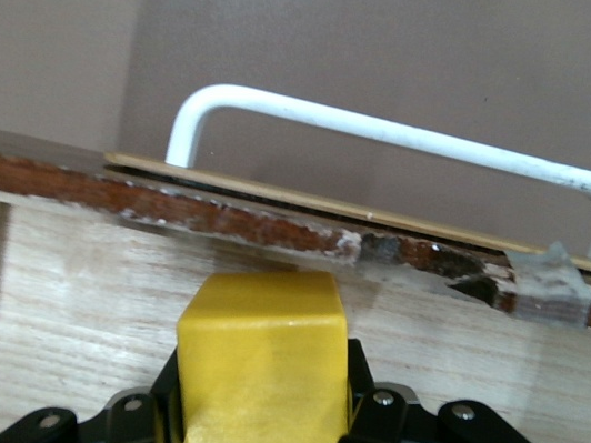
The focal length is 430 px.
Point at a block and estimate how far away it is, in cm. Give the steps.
Pixel: (261, 335)
Edges: (179, 370), (346, 370)
Size in pixels = 346 − 179 = 167 px
Physical size ≈ 4.9 cm
Depth = focal length × physical size ÷ size in pixels = 430 × 4.9 ÷ 167 = 12.6 cm
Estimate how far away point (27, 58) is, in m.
0.269
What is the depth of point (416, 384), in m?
0.185
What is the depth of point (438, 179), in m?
0.292
